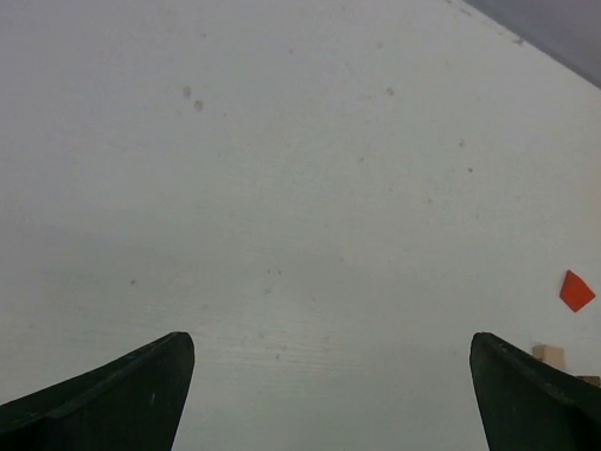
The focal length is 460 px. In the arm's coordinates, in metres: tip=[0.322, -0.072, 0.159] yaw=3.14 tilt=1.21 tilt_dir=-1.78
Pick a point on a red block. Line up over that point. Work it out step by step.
Red block: at (575, 291)
Going straight down, the gripper lands at: (204, 399)
Gap right in the image ≈ 0.381 m
Gap up in the image ≈ 0.129 m
Image right, in the arm's axes = (cos(yaw), sin(yaw)) = (cos(3.14), sin(3.14)) = (-1.000, 0.002)
Image up, in the arm's axes = (-sin(yaw), cos(yaw)) = (-0.002, -1.000)
Move = gap right × image right + gap up × image up = 0.381 × (-1.000, 0.002) + 0.129 × (-0.002, -1.000) = (-0.381, -0.128) m
New position = tip + move = (0.322, -0.072) + (-0.381, -0.128) = (-0.059, -0.200) m
Length of the move = √((-0.381)² + (-0.128)²) = 0.402 m
Lined up before the move (within 0.02 m)? 0.402 ≥ 0.02, so no
